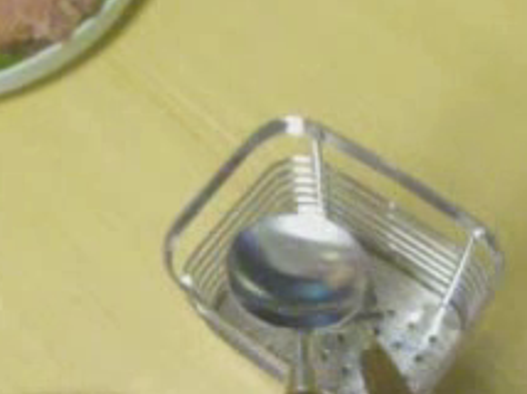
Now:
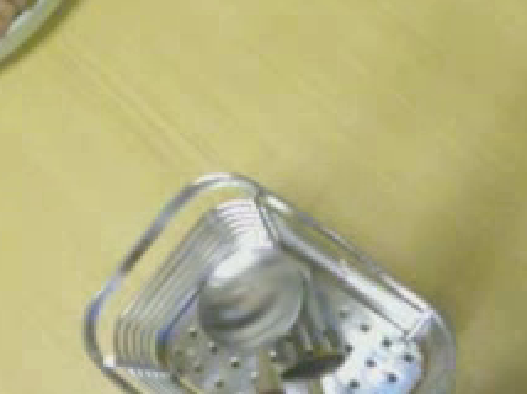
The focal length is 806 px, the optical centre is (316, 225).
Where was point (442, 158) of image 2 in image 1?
[468, 152]
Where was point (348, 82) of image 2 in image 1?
[382, 88]
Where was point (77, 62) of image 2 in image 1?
[133, 70]
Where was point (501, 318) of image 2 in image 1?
out of view
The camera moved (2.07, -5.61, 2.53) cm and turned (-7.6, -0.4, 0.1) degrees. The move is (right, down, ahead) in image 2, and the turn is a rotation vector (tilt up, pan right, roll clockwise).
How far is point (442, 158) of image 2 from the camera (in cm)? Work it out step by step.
Match in image 1: (468, 152)
Lens distortion: too large to triangulate
Depth by eye: about 34.1 cm
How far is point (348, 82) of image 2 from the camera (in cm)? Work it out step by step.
Match in image 1: (382, 88)
Lens distortion: too large to triangulate
Depth by eye: about 35.4 cm
